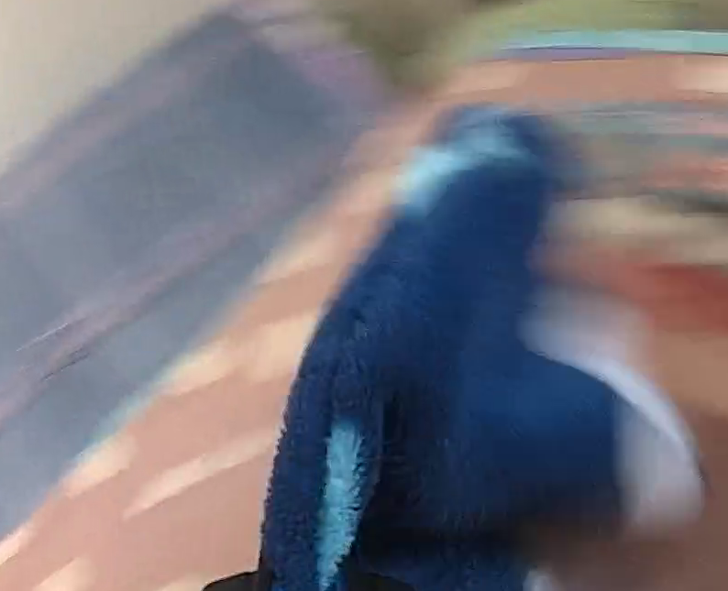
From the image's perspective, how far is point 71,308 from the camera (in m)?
0.85

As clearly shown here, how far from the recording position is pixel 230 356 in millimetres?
681

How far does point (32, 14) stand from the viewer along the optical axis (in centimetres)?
99.8

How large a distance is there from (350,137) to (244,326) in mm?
460

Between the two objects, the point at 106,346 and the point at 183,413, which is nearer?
the point at 183,413

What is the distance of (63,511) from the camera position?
1.984 feet

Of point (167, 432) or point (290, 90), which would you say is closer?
point (167, 432)

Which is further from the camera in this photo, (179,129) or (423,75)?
(423,75)

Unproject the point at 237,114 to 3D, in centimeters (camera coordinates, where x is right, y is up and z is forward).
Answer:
(-22.7, 34.4, 100.1)

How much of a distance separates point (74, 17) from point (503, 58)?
944 mm

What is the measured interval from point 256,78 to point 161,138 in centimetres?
21.7

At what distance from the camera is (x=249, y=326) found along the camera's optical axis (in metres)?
0.70

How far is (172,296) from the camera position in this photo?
87.8cm

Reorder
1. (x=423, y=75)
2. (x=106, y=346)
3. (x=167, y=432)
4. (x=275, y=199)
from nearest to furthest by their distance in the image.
(x=167, y=432)
(x=106, y=346)
(x=275, y=199)
(x=423, y=75)

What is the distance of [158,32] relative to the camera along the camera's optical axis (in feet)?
3.66

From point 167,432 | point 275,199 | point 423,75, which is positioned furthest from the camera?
point 423,75

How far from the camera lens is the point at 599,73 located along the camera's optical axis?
1.671ft

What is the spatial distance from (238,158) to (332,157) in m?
0.17

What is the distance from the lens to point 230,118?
997 mm

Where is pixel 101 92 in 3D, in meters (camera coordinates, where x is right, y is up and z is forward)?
(-0.503, 0.426, 0.988)

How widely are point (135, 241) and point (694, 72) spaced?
2.783 ft

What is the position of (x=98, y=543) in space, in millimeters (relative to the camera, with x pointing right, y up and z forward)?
(-285, -262, 515)

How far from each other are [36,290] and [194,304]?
0.29 metres
